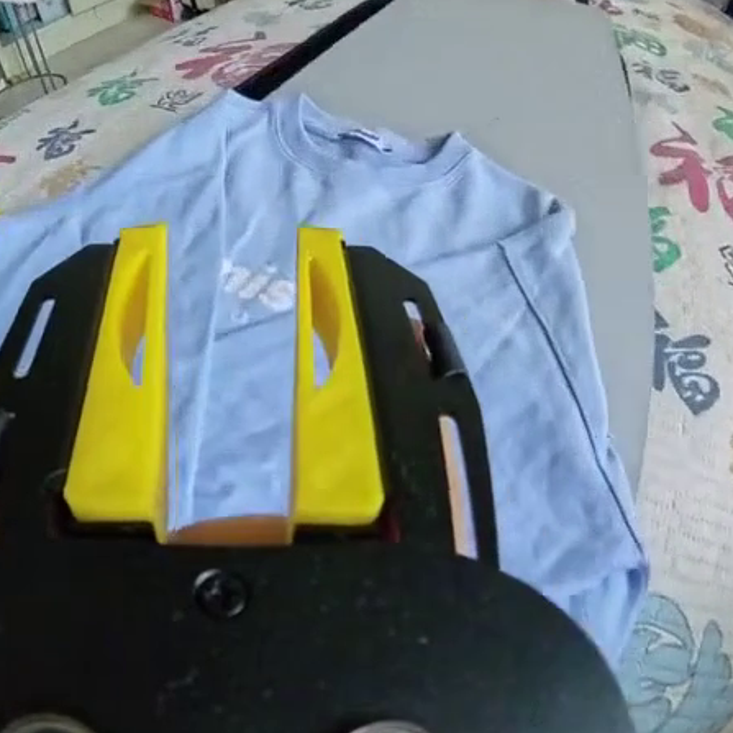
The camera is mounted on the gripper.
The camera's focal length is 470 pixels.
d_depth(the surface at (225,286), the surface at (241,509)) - 7.8 centimeters
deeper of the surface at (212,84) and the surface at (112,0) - the surface at (112,0)
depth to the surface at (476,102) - 51.6 centimeters
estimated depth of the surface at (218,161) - 40.5 centimeters
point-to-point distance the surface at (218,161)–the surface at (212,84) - 23.9 centimeters
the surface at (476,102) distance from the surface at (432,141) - 14.2 centimeters
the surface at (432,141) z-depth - 43.8 centimeters
